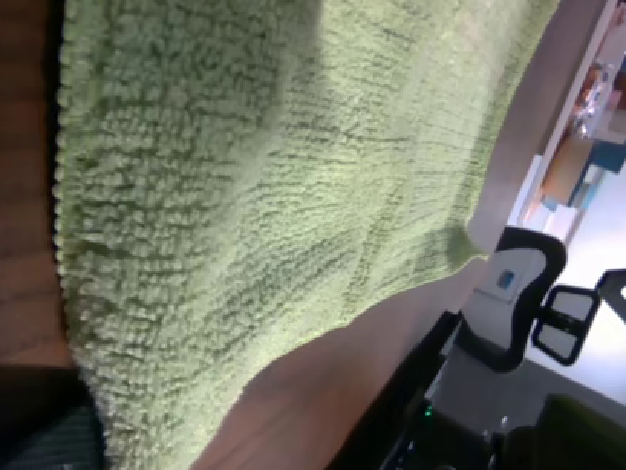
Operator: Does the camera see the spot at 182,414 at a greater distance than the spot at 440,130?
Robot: no
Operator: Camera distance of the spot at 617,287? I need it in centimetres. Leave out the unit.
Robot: 29.4
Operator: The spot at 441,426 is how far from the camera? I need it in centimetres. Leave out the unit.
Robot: 41.8
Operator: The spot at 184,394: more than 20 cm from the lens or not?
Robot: no
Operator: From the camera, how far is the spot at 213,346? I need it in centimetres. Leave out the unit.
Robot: 10.6
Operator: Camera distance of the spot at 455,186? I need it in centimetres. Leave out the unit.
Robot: 28.5
